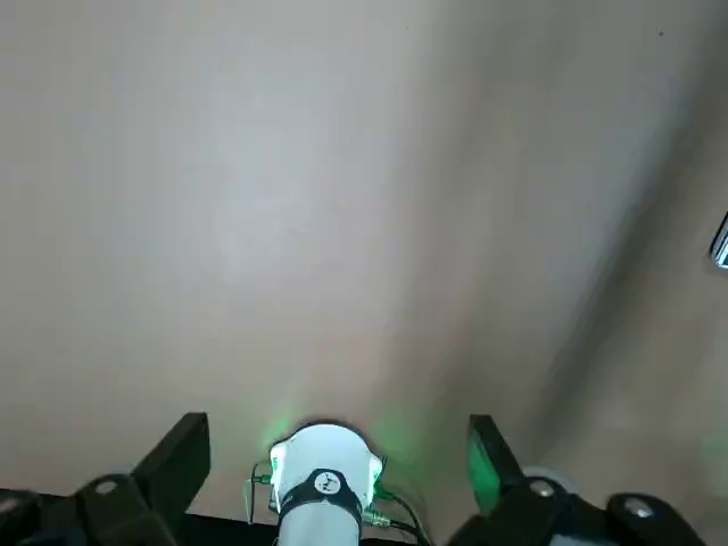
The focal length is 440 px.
> For this image, determine the depth of pixel (203, 88).
A) 322 millimetres B) 537 millimetres
B
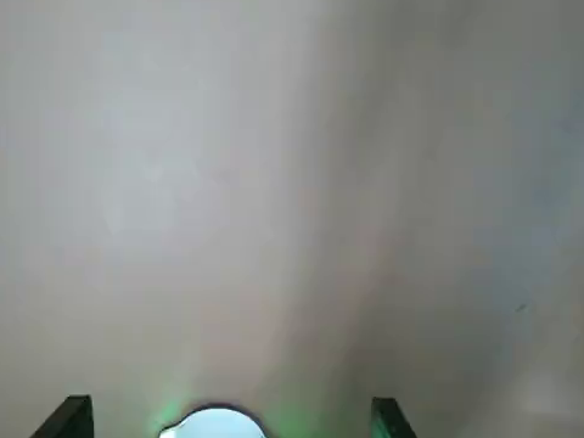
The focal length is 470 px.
> For this image, determine the depth of pixel (220, 133).
A) 350 millimetres B) 577 millimetres
B
